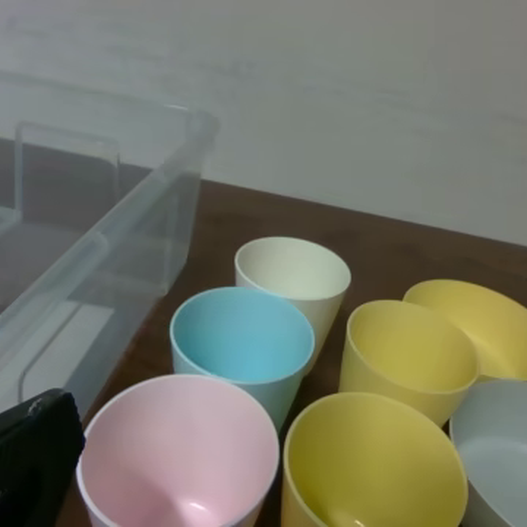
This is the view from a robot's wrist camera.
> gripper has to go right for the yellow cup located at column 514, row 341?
Yes.
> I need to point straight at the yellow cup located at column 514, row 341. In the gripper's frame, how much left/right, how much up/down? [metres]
0.176 meters to the right and 0.152 meters down.
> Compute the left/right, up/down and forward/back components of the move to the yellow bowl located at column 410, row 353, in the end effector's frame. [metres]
0.071 meters to the right, 0.113 meters down and 0.187 meters forward.
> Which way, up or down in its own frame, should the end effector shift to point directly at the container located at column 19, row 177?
Down.
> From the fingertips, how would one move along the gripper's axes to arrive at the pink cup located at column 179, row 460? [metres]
0.061 meters to the left, 0.118 meters down and 0.102 meters forward.
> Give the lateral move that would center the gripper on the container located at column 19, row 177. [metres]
0.262 meters to the left.
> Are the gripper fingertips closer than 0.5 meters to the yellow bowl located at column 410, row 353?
Yes.
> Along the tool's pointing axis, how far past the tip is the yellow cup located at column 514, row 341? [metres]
~0.259 meters.
